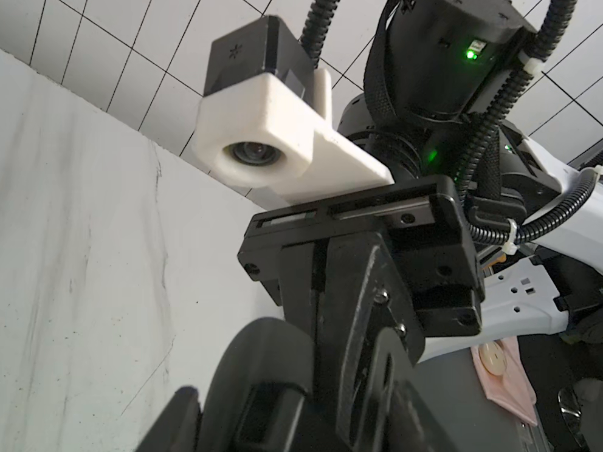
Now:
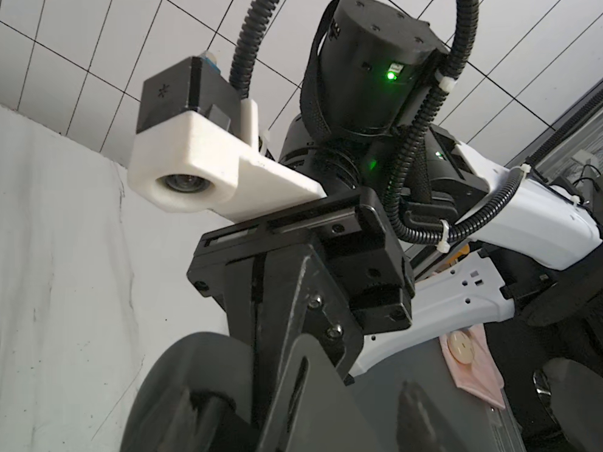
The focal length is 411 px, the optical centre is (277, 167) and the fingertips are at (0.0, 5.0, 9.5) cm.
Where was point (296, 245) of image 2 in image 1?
[363, 233]
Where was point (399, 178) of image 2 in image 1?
[468, 169]
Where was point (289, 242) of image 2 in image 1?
[355, 229]
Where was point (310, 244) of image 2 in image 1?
[379, 233]
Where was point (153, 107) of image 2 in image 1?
[223, 69]
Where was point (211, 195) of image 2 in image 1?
[281, 170]
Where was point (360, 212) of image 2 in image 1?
[435, 203]
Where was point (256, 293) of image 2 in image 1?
[317, 282]
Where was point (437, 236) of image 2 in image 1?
[504, 236]
